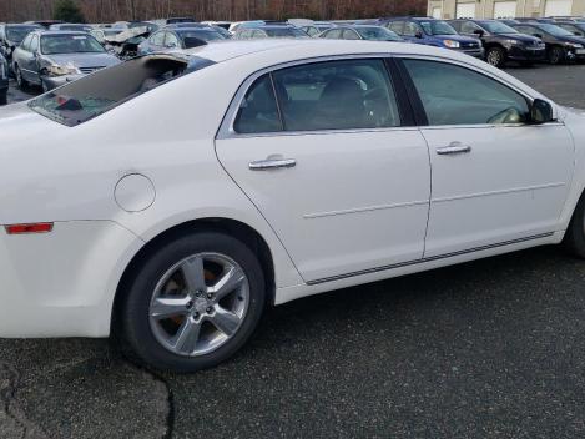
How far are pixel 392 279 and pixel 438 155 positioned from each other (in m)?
1.05

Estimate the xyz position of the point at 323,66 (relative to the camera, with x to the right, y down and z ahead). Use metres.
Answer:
(0.17, -0.82, 3.24)

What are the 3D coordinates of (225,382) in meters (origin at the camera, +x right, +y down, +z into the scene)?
(-0.32, 0.77, 2.89)

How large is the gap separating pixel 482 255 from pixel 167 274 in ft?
6.54

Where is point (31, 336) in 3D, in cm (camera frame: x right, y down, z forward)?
(-115, 51, 264)

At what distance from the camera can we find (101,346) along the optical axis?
3.17m

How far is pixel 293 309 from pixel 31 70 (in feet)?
39.1

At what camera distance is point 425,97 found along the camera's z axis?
3486mm

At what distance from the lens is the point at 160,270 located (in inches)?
107

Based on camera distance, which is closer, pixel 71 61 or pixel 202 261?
pixel 202 261

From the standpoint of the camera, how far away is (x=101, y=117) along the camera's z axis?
274 centimetres

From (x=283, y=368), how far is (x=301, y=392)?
219 millimetres

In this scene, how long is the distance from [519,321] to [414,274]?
0.84 metres

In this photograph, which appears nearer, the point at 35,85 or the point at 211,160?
the point at 211,160

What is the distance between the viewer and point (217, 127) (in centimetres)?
284

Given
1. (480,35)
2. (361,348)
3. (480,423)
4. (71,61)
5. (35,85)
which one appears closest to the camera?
(480,423)

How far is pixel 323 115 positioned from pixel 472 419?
5.31ft

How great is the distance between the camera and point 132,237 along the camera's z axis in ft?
8.49

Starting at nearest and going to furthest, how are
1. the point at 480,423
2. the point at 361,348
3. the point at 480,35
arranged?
the point at 480,423 → the point at 361,348 → the point at 480,35

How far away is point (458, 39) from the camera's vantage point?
1966 cm

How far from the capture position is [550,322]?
3488 millimetres

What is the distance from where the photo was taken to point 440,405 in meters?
2.72

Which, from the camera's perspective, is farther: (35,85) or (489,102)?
(35,85)
